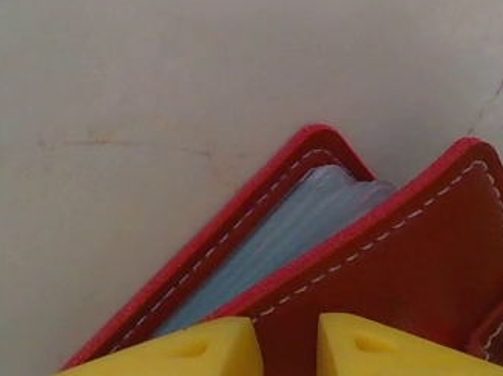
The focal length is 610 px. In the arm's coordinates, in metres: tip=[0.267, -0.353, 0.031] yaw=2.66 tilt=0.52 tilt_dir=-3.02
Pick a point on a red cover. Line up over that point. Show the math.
Red cover: pixel (421, 242)
Spot straight below the gripper: (277, 343)
Offset right in the picture ≈ 0.025 m
Offset up in the picture ≈ 0.013 m
Picture right, in the arm's axes = (cos(yaw), sin(yaw)) = (cos(2.66), sin(2.66)) = (-0.886, 0.463)
Picture up, in the arm's axes = (-sin(yaw), cos(yaw)) = (-0.463, -0.886)
Move = offset right · picture right + offset up · picture up = 0.025 · (-0.886, 0.463) + 0.013 · (-0.463, -0.886) = (-0.028, 0.000) m
Target = tip + move = (0.267, -0.353) + (-0.028, 0.000) = (0.239, -0.353) m
Distance to move = √((-0.028)² + 0.000²) = 0.028 m
Lined up before the move (within 0.02 m)? 0.028 ≥ 0.02, so no
